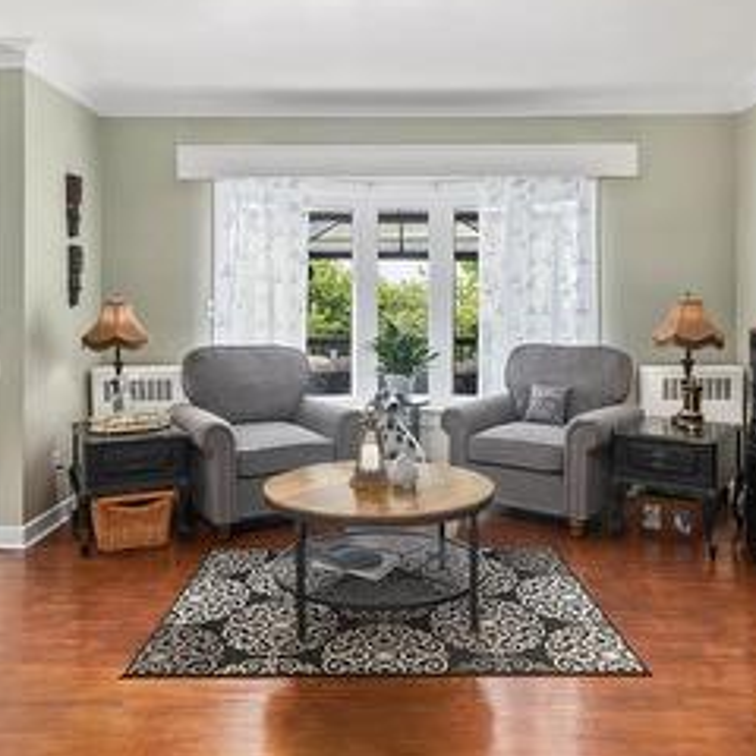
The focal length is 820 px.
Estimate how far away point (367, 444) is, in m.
3.359
